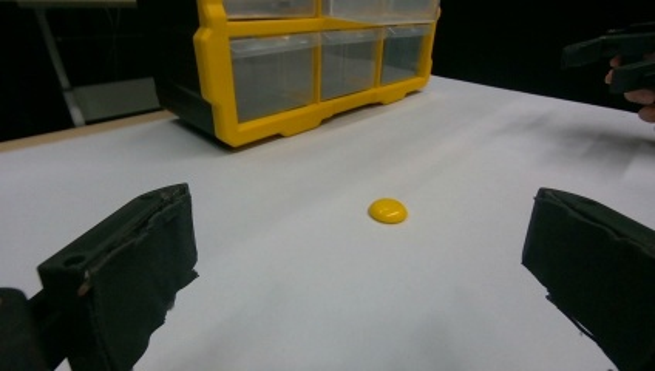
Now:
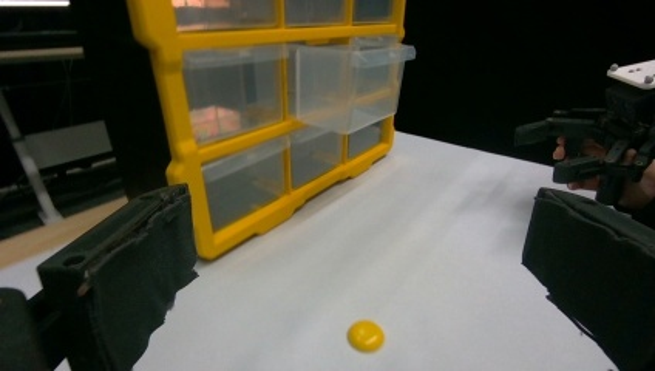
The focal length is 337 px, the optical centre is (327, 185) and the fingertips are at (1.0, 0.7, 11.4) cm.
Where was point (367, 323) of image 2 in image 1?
[391, 200]
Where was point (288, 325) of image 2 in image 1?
[306, 199]
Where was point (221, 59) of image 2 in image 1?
out of view
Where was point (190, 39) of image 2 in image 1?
out of view
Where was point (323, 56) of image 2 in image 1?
out of view
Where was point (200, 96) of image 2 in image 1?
out of view
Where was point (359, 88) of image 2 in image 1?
out of view
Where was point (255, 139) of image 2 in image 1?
[286, 28]
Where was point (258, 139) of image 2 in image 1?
[289, 29]
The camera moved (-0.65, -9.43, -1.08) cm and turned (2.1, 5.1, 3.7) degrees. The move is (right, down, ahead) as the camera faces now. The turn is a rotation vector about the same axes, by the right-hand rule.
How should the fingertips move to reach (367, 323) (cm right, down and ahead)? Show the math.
Match in image 1: (391, 200)
Lens distortion: small
With the camera's turn undone = (391, 200) rotated by (-2.1, -5.1, -3.7) degrees = (362, 209)
Parallax in y = 209 - 323 = -114 px
Pixels from centre = 209 - 185 = 24 px
Depth = (focal length · move down - pixels from centre · move ahead) / parallax = (337 · (-9.43) - 24 · (-1.08)) / (-114) = (-3177.91 - (-25.92)) / (-114) = -3151.99 / (-114) = 27.6 cm
Right of the camera = (x - centre x) · depth / focal length = (367 - 327) · 27.6 / 337 = 3.3 cm
Down from the camera = (y - centre y) · depth / focal length = (323 - 185) · 27.6 / 337 = 11.3 cm
Offset = (right, down, depth) - fingertips = (3.3, 11.3, 27.6) - (1.0, 0.7, 11.4) = (2.3, 10.6, 16.2) cm
Would the fingertips close on that exact spot? no
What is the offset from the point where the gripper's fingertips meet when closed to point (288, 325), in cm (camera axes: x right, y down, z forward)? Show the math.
Match in image 1: (306, 199)
Lens distortion: small
With the camera's turn undone = (306, 199) rotated by (-2.1, -5.1, -3.7) degrees = (277, 214)
Parallax in y = 214 - 325 = -111 px
Pixels from centre = 214 - 185 = 29 px
Depth = (focal length · move down - pixels from centre · move ahead) / parallax = (337 · (-9.43) - 29 · (-1.08)) / (-111) = (-3177.91 - (-31.32)) / (-111) = -3146.59 / (-111) = 28.3 cm
Right of the camera = (x - centre x) · depth / focal length = (288 - 327) · 28.3 / 337 = -3.3 cm
Down from the camera = (y - centre y) · depth / focal length = (325 - 185) · 28.3 / 337 = 11.8 cm
Offset = (right, down, depth) - fingertips = (-3.3, 11.8, 28.3) - (1.0, 0.7, 11.4) = (-4.3, 11.1, 16.9) cm
Would the fingertips close on that exact spot? no
